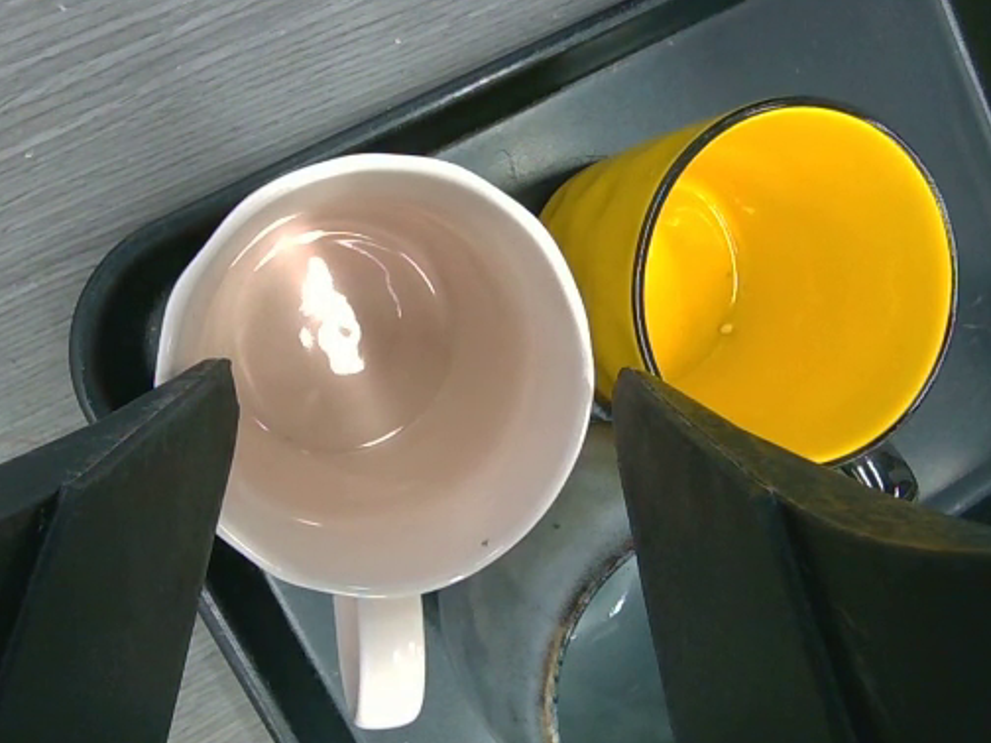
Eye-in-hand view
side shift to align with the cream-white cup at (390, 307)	1 cm to the left
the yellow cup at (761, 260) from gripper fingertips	15 cm
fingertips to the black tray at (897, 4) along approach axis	18 cm
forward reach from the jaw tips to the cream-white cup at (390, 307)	6 cm
